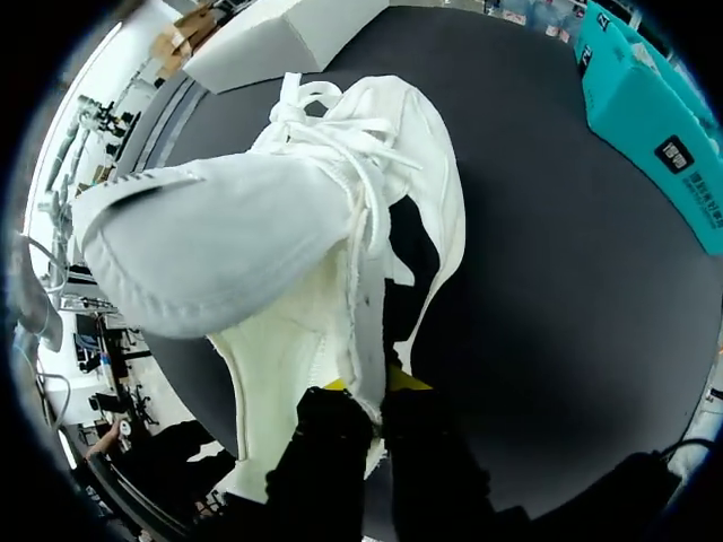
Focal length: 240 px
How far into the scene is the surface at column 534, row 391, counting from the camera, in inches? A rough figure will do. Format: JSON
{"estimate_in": 7}

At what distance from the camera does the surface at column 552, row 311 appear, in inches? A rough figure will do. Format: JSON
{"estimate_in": 7}

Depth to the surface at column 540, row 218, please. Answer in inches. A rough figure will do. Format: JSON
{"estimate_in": 8}

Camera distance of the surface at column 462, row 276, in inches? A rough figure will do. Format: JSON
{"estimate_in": 8}

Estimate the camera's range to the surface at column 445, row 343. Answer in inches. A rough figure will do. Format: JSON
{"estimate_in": 8}

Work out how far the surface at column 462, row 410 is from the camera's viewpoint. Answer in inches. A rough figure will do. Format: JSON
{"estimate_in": 8}

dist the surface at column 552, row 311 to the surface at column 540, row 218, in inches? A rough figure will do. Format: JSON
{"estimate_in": 4}

